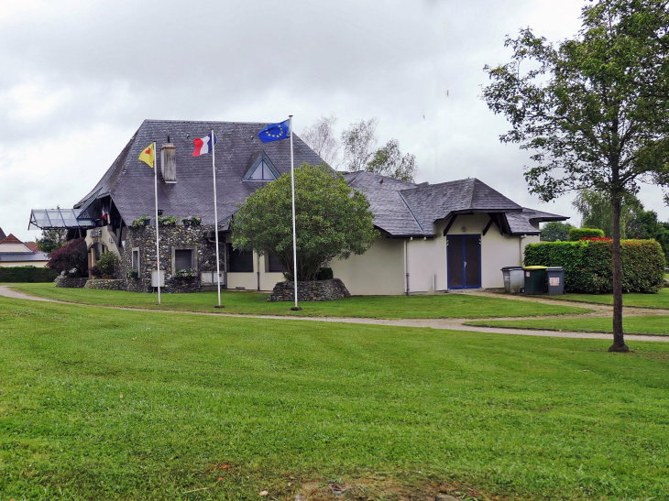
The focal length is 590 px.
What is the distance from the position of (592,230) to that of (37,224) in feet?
110

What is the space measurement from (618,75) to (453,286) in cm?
1852

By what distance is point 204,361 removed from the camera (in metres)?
8.88

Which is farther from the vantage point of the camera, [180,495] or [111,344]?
[111,344]

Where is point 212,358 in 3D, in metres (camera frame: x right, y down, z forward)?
(-1.89, 1.67, 9.11)

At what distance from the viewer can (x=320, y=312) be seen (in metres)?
18.6

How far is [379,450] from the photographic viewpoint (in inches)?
202

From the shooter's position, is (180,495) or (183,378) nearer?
(180,495)

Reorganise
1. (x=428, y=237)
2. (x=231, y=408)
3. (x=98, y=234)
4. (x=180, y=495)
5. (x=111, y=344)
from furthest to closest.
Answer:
(x=98, y=234) → (x=428, y=237) → (x=111, y=344) → (x=231, y=408) → (x=180, y=495)

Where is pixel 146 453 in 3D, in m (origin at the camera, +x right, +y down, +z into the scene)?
(-1.54, 1.66, 4.82)

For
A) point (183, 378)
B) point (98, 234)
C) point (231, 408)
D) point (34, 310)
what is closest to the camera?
point (231, 408)

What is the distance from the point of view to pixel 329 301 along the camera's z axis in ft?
74.2

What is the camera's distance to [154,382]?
7227mm

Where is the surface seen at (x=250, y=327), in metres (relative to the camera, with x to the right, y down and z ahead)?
(-1.84, 1.69, 12.98)

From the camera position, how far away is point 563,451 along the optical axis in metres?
5.33

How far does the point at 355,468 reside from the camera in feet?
15.5

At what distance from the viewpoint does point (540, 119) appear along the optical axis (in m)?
11.3

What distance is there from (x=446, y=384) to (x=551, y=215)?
86.7 ft

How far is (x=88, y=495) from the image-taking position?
410cm

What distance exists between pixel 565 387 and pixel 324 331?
589cm

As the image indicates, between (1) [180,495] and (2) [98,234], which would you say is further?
(2) [98,234]

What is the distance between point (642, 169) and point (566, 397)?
4.83 m

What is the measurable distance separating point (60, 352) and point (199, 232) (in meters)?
21.3
